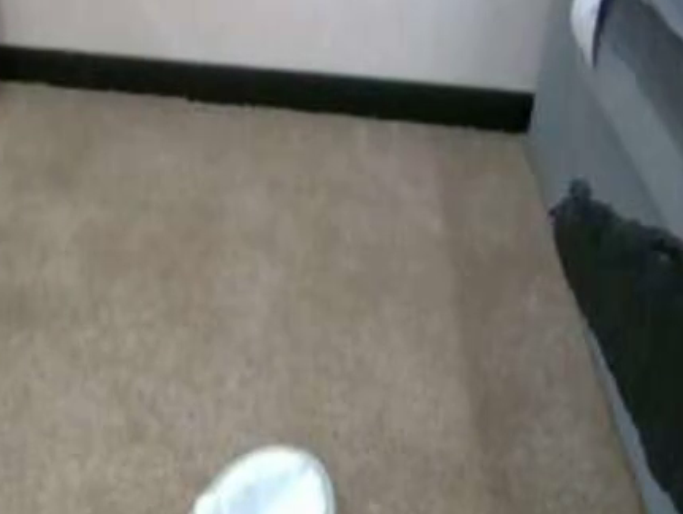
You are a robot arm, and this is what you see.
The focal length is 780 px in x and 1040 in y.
Compute the depth of the spot at pixel column 10, row 113 in camera coordinates. I need it in millimetres. Tell me briefly. 1112mm, roughly.
Next: the spot at pixel column 230, row 92 or the spot at pixel column 626, row 502, which is closer to the camera? Tell me briefly. Closer: the spot at pixel column 626, row 502
How far off is the spot at pixel column 555, row 43 from whoever took this picture? I need it in millimetres. Tell me briefly. 1088mm, roughly.
Work out how far the spot at pixel column 10, row 83 is from the camera's viewpoint. I need it in millimetres. Tell me briefly. Looks like 1185mm.
Depth estimate for the spot at pixel column 244, row 281, please. I need it in millimetres. Tell me briefly. Looks like 895mm.
800mm — is the spot at pixel column 151, row 135 closer than that to the camera? Reply YES or NO. NO
